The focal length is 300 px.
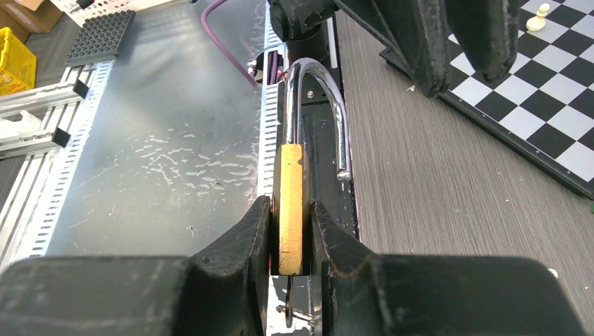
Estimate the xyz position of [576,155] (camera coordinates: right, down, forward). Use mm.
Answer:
(307, -15, 331)

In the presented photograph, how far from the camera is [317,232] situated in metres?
0.098

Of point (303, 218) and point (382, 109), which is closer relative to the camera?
point (303, 218)

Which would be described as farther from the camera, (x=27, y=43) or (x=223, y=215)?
(x=27, y=43)

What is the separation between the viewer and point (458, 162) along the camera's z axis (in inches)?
14.87

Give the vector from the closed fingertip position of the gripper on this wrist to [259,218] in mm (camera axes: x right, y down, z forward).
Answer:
(-11, 1, -39)

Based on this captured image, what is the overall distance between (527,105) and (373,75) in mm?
204

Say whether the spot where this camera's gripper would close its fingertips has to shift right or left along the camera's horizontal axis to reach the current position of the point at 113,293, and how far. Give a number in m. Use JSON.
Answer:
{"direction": "left", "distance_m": 0.017}

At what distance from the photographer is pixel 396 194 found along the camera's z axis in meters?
0.377

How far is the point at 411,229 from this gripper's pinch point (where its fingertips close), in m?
0.252

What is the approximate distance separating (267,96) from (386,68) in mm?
193

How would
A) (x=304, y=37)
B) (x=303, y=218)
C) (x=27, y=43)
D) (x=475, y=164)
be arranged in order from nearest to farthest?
(x=303, y=218) → (x=475, y=164) → (x=304, y=37) → (x=27, y=43)

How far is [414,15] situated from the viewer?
10.1cm

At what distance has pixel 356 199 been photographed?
386 mm

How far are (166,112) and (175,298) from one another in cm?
55.3

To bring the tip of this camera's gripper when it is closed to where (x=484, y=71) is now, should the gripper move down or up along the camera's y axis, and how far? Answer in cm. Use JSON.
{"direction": "up", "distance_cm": 5.3}

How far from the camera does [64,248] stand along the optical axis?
44.6 centimetres

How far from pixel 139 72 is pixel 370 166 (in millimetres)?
492

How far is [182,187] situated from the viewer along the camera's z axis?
1.473 ft

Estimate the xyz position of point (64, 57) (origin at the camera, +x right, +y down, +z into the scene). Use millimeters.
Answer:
(-1709, -811, 2181)

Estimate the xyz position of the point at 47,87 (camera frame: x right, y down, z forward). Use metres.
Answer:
(-0.505, -0.163, 0.601)

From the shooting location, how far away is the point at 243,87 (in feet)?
1.687

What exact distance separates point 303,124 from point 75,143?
0.423 meters

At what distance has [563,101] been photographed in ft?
1.186

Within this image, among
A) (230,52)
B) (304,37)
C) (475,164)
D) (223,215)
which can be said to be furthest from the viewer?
(230,52)

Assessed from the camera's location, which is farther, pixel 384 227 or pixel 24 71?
pixel 24 71

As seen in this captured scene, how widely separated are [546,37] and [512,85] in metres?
0.094
